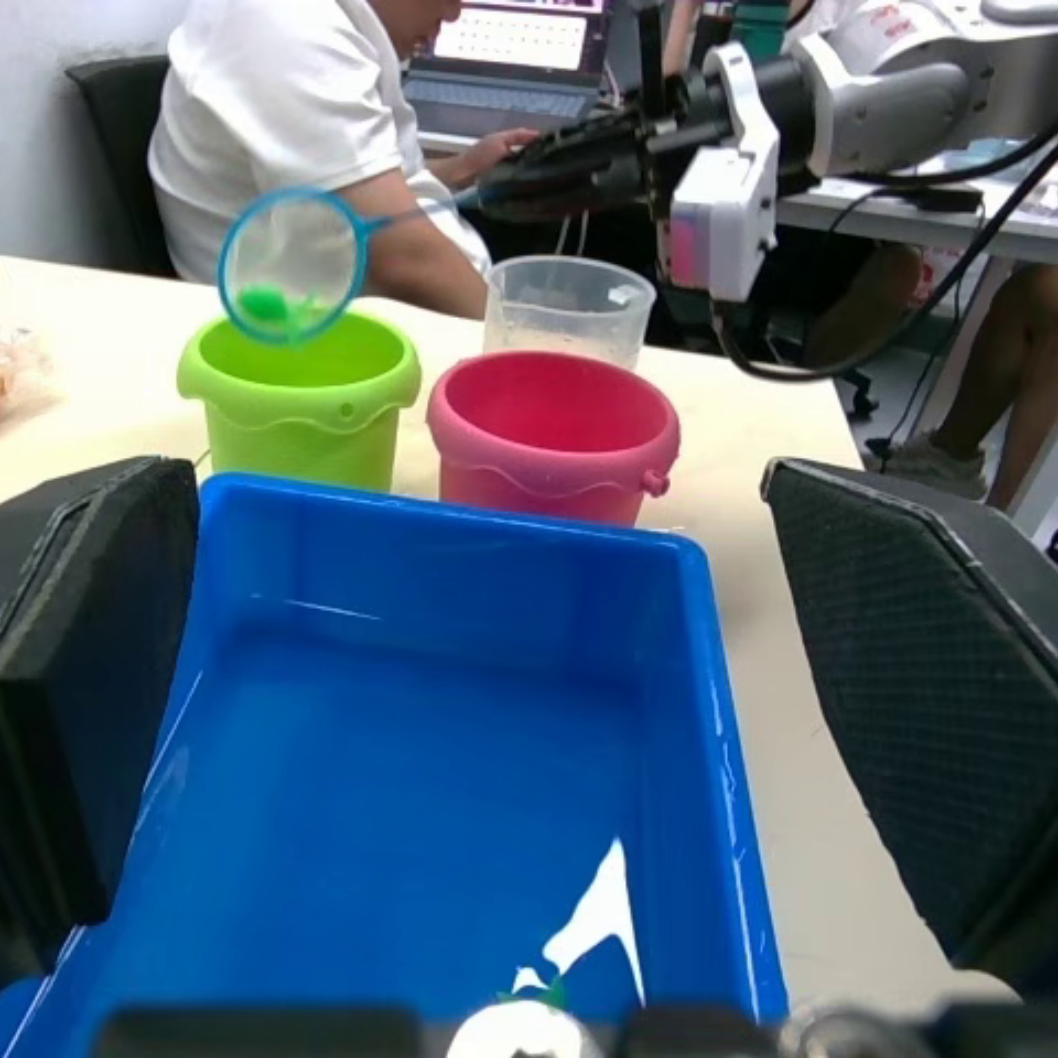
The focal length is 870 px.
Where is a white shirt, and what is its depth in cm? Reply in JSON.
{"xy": [283, 93], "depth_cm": 80.7}
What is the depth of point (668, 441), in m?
0.326
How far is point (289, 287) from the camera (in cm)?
38.6
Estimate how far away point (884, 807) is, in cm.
7.5
